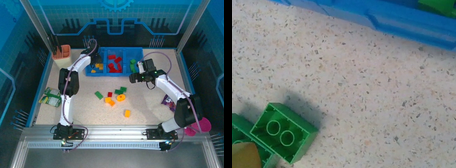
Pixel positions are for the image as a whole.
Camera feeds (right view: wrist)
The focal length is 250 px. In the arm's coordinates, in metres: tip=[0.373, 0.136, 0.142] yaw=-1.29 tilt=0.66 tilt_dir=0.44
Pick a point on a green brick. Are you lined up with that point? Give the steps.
Green brick: pixel (285, 132)
Going straight down, the gripper lands at: (397, 130)
Error right in the image: about -0.096 m
Error up in the image: about -0.001 m
Image right, in the arm's axes = (cos(yaw), sin(yaw)) = (cos(-1.29), sin(-1.29)) = (0.277, -0.961)
Image up, in the arm's axes = (-sin(yaw), cos(yaw)) = (0.961, 0.277)
Move = error right * image right + error up * image up = -0.096 * (0.277, -0.961) + (-0.001) * (0.961, 0.277) = (-0.028, 0.092) m
New position = tip + move = (0.373, 0.136) + (-0.028, 0.092) = (0.345, 0.228) m
Distance to move = sqrt((-0.028)^2 + 0.092^2) = 0.096 m
Lined up (within 0.02 m)? 0.096 >= 0.02, so no
